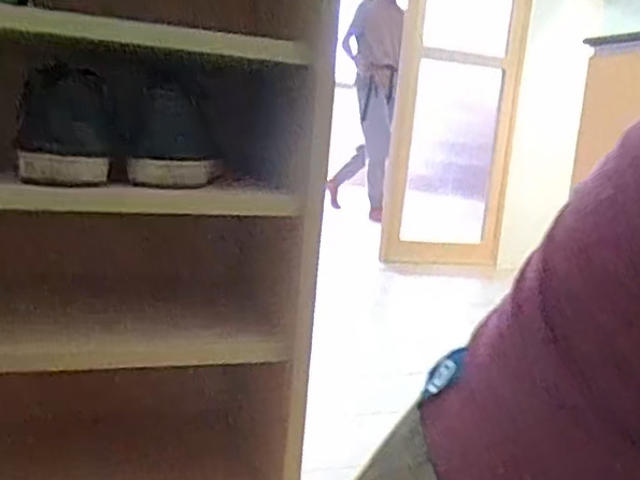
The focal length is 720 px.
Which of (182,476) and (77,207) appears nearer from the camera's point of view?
(77,207)

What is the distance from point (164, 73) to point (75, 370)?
0.308 meters

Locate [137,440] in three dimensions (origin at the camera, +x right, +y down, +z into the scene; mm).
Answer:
(-191, 210, 764)

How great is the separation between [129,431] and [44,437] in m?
0.081

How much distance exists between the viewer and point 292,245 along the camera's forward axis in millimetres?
788

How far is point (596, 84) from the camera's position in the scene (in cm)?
199.2

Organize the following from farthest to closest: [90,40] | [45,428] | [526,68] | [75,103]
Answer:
[526,68], [75,103], [45,428], [90,40]

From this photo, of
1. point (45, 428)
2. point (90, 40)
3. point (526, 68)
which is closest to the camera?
point (90, 40)

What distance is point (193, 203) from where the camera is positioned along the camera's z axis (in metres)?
0.702

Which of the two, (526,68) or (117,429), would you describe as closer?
(117,429)

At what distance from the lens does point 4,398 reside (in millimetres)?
701

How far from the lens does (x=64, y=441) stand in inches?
29.09

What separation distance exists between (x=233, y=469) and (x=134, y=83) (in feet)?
1.428

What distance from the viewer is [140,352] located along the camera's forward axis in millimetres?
738

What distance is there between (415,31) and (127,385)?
2086 millimetres

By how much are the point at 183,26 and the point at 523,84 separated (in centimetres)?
226.0

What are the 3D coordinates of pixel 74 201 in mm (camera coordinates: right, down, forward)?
(-226, -35, 676)

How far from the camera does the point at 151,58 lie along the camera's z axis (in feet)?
2.263

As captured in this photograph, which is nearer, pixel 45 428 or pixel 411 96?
pixel 45 428

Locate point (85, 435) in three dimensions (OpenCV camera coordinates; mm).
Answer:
(-238, 199, 744)

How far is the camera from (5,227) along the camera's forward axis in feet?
2.240

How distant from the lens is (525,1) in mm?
2639

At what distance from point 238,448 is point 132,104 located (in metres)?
0.403
